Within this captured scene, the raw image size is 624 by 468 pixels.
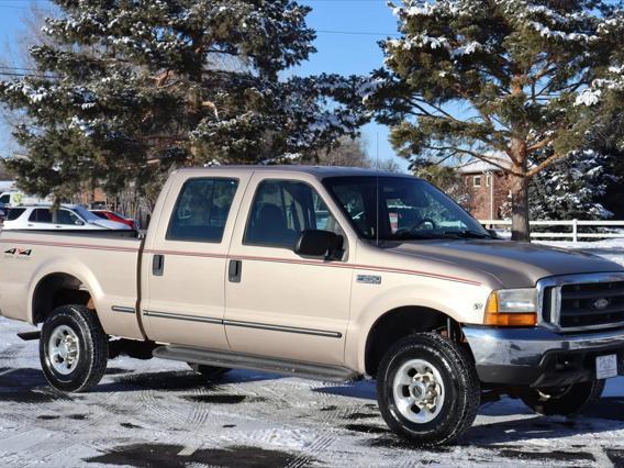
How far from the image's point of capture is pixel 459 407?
20.2 ft

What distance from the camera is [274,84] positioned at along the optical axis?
31117mm

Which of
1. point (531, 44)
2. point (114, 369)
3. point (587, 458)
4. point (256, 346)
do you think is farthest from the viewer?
point (531, 44)

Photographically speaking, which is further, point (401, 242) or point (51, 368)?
point (51, 368)

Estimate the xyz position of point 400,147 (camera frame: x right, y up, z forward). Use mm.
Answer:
(2648, 2582, 28188)

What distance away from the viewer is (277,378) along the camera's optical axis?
914 centimetres

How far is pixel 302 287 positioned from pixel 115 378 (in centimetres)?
307

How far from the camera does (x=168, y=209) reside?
7851 mm

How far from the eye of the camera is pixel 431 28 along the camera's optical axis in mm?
28323

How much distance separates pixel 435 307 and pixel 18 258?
435 centimetres

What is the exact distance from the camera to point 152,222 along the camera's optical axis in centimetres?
791

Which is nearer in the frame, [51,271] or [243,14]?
[51,271]

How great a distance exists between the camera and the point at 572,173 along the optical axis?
4430cm

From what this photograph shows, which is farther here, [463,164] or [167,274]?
[463,164]

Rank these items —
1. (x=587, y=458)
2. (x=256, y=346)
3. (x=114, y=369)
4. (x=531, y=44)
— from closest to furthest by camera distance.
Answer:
(x=587, y=458), (x=256, y=346), (x=114, y=369), (x=531, y=44)

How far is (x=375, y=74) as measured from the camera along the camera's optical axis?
97.2 feet

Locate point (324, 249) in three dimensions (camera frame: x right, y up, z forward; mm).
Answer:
(89, -112, 6648)

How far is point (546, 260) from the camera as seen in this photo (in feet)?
21.0

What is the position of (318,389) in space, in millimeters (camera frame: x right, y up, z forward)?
(55, -1417, 8586)

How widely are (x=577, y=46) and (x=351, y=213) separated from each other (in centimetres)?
2119

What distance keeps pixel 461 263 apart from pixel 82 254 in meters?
3.57

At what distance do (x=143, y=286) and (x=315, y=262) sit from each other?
174 centimetres

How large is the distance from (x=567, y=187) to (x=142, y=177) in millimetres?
22644
